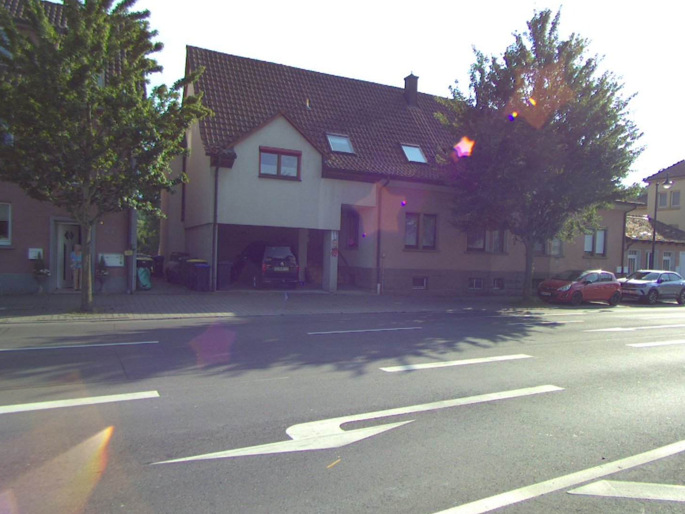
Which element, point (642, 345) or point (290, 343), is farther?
point (642, 345)

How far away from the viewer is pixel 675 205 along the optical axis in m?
36.1

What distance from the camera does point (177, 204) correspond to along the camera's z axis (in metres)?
21.2

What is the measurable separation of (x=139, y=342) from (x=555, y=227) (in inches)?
703

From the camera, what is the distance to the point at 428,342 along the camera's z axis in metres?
8.90

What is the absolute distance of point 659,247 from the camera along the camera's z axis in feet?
94.8

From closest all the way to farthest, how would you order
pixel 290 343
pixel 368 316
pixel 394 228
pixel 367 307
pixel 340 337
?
pixel 290 343
pixel 340 337
pixel 368 316
pixel 367 307
pixel 394 228

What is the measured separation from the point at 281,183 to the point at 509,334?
1047 centimetres

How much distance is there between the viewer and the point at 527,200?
19132mm

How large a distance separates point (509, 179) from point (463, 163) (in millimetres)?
1688

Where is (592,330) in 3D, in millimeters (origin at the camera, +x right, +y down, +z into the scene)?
(5899, 1674, 11326)

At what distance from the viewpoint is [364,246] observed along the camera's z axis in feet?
66.5

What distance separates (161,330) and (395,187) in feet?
42.7

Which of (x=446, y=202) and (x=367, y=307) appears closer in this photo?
(x=367, y=307)

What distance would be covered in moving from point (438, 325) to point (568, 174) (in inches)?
369

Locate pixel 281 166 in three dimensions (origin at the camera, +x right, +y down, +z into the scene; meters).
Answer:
(-2.37, -3.32, 17.92)

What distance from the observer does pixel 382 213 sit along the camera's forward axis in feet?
65.4

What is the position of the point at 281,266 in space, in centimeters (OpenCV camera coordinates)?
(-241, 36, 1829)

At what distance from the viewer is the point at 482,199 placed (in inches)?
719

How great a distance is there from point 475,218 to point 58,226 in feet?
48.0

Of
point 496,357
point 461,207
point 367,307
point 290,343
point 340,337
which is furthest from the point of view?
point 461,207

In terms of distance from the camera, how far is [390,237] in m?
20.2
